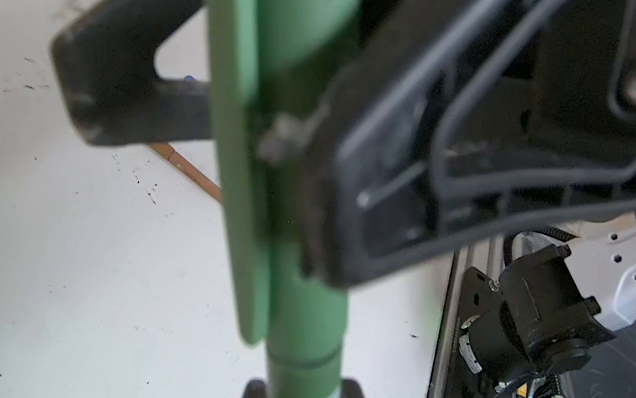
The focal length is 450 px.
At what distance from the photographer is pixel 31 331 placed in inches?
13.19

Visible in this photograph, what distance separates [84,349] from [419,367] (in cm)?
30.8

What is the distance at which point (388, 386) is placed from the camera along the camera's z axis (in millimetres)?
447

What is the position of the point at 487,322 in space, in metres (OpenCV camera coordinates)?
(0.170, 0.113, 0.477)

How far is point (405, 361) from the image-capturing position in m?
0.47

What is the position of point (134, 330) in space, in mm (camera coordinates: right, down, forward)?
(-146, 96, 368)

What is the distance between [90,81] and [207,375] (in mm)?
346

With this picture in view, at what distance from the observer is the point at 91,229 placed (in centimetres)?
39.4

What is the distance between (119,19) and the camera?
0.07 meters

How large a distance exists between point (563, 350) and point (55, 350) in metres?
0.41

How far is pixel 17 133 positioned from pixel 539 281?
49.8 centimetres

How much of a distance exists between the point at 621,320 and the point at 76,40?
446 millimetres

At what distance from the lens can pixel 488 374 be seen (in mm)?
479

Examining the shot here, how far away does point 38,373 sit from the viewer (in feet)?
1.06

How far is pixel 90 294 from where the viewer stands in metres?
0.37

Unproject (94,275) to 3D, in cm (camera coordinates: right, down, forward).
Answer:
(-18.4, 5.7, 37.5)

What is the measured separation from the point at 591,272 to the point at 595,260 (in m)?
0.01

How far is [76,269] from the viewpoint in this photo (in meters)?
0.37
